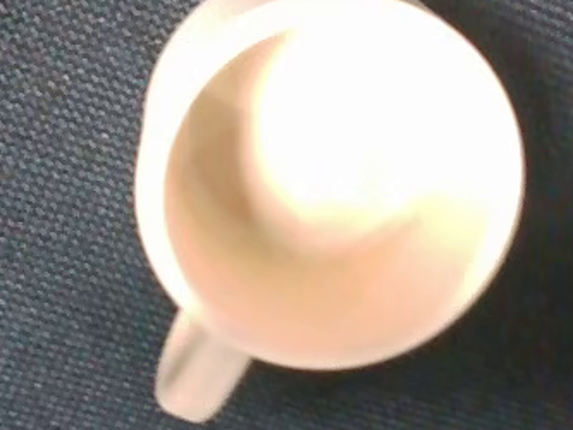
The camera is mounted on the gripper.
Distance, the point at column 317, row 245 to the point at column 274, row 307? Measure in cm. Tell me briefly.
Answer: Approximately 2.3 centimetres.
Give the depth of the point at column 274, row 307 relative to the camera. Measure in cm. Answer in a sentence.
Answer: The camera is 15.7 centimetres from the point at column 274, row 307.
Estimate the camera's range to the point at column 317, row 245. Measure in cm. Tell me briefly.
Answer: 17.7 centimetres from the camera.
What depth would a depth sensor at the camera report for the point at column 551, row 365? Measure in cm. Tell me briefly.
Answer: 19.7 centimetres, roughly.
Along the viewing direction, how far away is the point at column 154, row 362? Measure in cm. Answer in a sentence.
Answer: Its depth is about 19.0 centimetres.
